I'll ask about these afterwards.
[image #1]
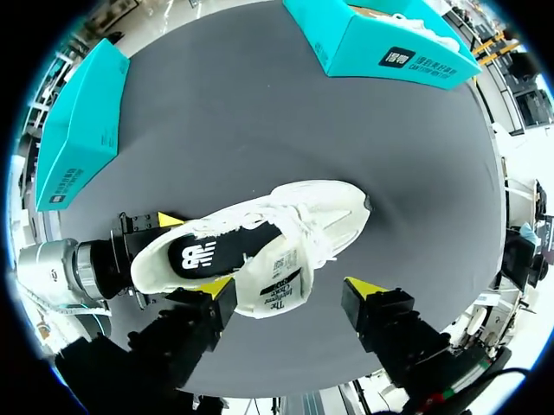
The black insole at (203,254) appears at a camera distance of 20.9 cm.
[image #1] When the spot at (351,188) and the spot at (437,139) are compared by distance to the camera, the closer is the spot at (351,188).
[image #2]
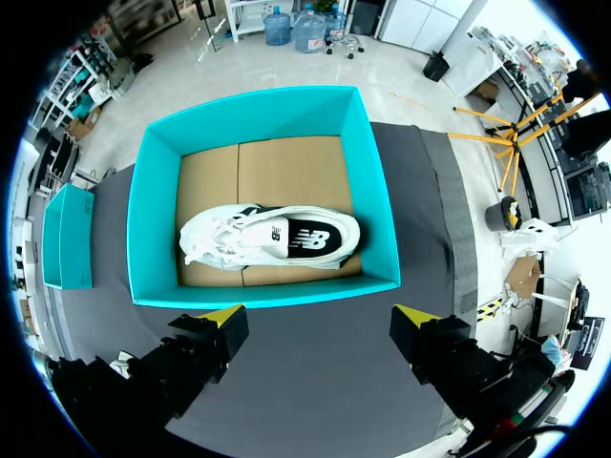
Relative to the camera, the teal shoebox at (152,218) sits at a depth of 25.6 cm.
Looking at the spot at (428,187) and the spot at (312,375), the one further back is the spot at (428,187).
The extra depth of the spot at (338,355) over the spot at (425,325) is 25.8 cm.
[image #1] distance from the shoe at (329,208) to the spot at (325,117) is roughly 14.6 cm
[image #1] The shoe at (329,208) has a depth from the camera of 19.0 cm.
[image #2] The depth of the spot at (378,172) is 23.4 cm.
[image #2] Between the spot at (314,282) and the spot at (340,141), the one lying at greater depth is the spot at (340,141).
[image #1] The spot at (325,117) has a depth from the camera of 23.9 cm.
